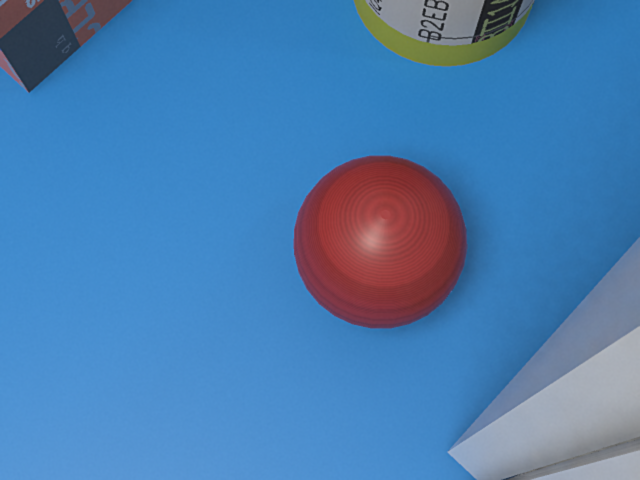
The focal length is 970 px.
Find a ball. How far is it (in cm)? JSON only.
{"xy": [380, 242], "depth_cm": 26.0}
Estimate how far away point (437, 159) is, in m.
0.320
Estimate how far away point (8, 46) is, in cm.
29.9
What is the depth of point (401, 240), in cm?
26.0
